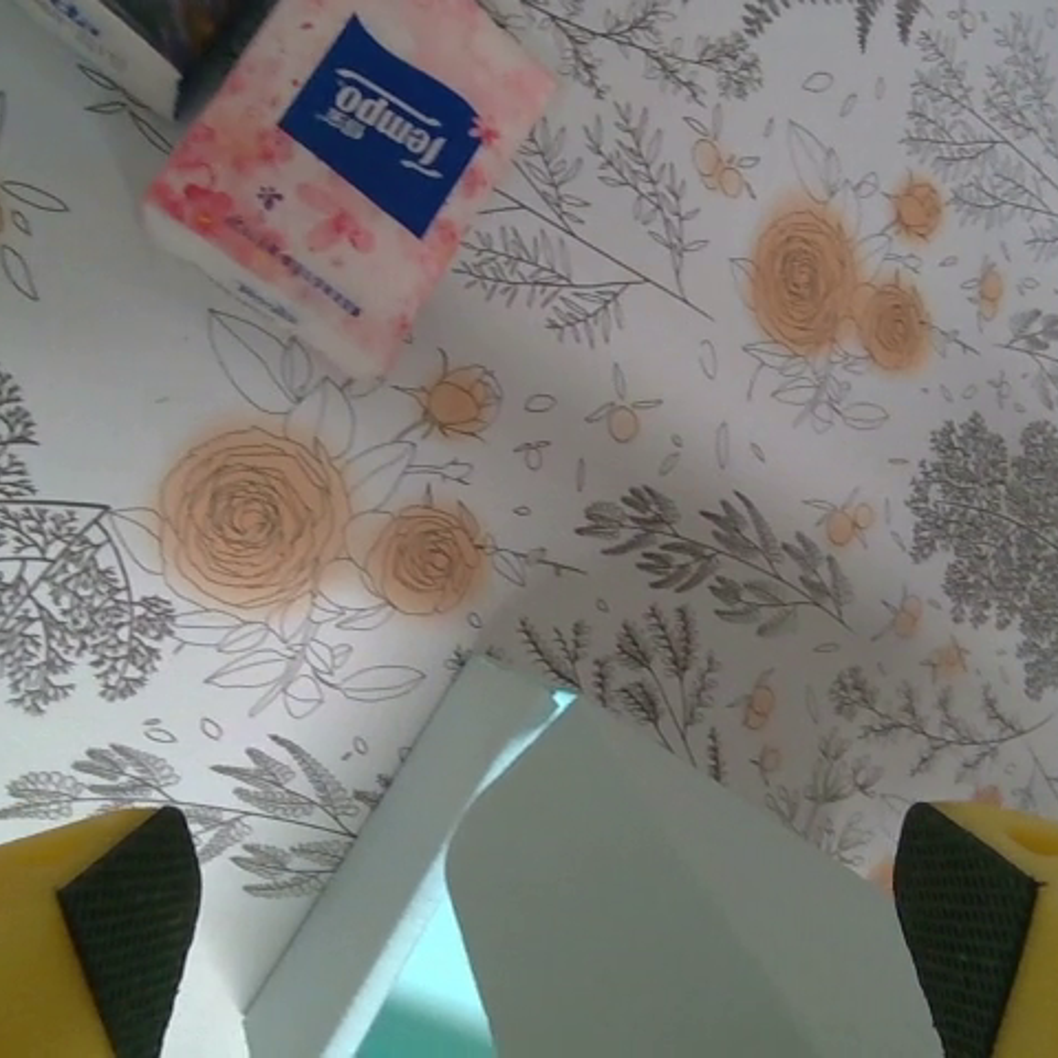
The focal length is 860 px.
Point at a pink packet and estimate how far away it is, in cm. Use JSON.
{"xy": [325, 188], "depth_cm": 15.9}
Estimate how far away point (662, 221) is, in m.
0.229
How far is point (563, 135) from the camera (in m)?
0.213
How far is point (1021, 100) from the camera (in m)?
0.295
